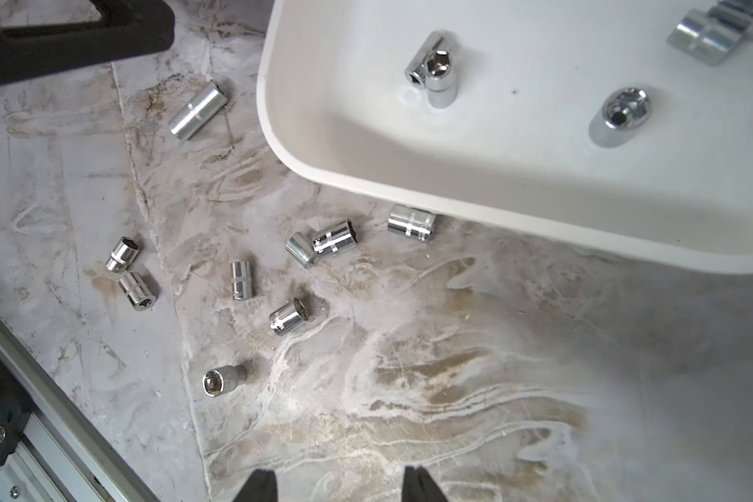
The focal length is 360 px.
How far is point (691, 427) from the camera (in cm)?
17.0
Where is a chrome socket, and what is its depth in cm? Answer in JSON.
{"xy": [127, 248], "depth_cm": 28.1}
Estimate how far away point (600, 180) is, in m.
0.185
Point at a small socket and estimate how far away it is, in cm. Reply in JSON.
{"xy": [137, 292], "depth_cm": 27.5}
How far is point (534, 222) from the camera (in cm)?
13.6
